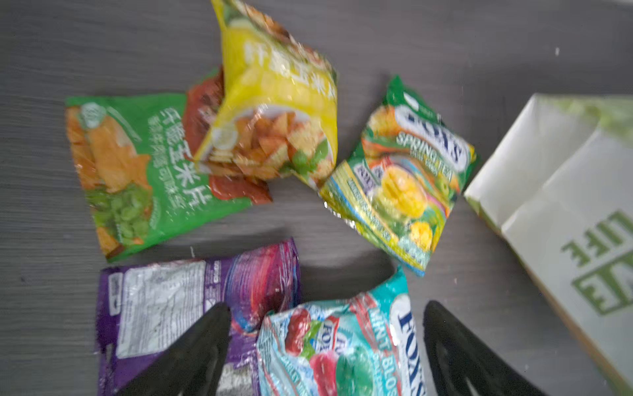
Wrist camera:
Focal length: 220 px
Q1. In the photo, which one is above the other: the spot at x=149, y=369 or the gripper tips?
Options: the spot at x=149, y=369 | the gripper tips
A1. the gripper tips

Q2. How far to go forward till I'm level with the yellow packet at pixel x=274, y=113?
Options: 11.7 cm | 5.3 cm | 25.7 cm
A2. 11.7 cm

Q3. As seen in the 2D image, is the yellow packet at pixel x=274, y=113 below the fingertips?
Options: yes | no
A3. no

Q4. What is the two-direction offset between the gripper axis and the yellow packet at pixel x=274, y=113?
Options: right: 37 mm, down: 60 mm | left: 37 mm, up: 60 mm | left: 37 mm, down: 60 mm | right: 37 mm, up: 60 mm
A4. left: 37 mm, up: 60 mm

